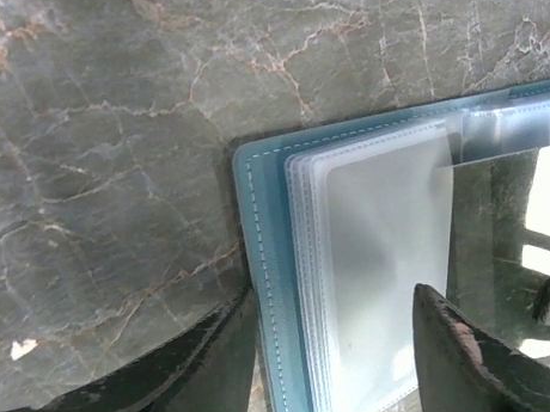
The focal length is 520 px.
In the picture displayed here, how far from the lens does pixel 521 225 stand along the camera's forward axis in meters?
0.17

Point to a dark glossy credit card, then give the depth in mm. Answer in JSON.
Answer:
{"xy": [518, 225], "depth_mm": 173}

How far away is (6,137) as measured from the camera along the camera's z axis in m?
0.12

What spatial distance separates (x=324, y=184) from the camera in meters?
0.14

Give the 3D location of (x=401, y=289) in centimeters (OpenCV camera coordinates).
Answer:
(4.0, 2.6, 15.9)

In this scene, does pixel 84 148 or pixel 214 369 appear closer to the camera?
pixel 214 369

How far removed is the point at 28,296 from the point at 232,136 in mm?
62

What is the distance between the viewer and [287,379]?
0.16 metres

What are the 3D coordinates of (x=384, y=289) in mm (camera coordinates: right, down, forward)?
(34, 26, 156)

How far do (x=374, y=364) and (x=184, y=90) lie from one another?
0.332 feet

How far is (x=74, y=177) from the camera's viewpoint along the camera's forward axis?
0.411 ft

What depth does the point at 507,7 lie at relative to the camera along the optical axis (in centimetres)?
16.2

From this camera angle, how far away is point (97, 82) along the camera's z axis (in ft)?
0.40

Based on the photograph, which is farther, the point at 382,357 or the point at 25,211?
the point at 382,357

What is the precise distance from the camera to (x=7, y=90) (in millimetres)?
115

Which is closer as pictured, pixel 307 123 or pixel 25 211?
pixel 25 211

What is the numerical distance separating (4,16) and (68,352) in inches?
3.11
